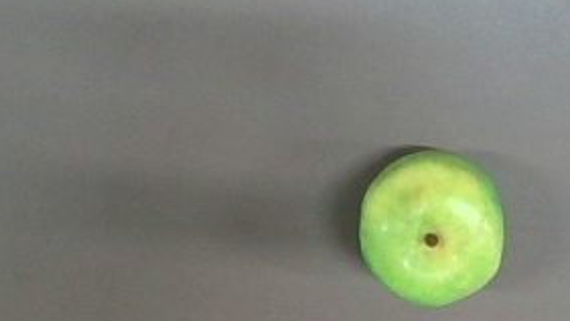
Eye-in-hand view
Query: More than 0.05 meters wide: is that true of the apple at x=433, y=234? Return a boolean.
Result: true
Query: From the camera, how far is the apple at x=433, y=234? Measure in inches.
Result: roughly 15.8 inches
